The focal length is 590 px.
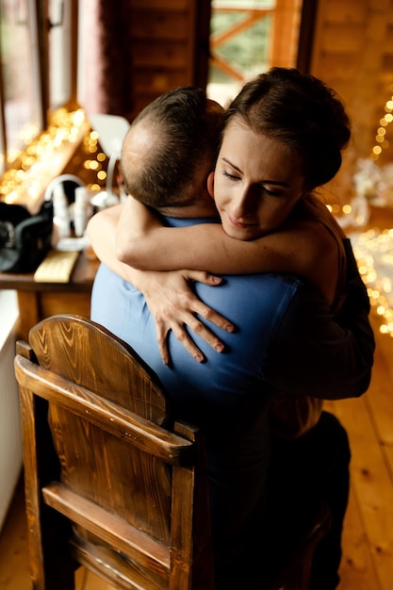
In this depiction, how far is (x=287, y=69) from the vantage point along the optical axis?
2.82 feet

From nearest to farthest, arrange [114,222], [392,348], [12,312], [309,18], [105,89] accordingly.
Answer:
[114,222] → [12,312] → [392,348] → [105,89] → [309,18]

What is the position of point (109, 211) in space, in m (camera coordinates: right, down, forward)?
(-0.18, -0.17, 1.21)

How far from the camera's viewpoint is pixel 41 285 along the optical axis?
165 cm

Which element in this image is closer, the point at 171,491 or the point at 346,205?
the point at 171,491

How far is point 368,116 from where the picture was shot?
4.72 metres

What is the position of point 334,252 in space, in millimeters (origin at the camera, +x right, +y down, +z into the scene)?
(218, -68, 938)

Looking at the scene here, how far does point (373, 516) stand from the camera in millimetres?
1864

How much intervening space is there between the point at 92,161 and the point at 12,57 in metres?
1.21

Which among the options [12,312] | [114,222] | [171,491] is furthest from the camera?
[12,312]

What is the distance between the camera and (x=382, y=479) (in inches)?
79.2

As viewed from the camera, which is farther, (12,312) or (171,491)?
(12,312)

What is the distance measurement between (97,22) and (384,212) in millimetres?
2570

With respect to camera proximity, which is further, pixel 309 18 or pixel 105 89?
pixel 309 18

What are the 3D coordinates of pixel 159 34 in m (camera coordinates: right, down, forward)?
(-0.28, -1.99, 4.53)

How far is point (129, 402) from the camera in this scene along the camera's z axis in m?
0.81

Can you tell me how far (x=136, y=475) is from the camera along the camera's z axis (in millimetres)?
877

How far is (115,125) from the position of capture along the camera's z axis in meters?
2.27

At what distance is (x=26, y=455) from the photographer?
1002 mm

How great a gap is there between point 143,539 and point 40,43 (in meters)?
2.86

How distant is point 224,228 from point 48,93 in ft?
9.04

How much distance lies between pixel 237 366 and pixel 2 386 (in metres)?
0.91

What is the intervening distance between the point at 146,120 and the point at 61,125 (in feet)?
9.59
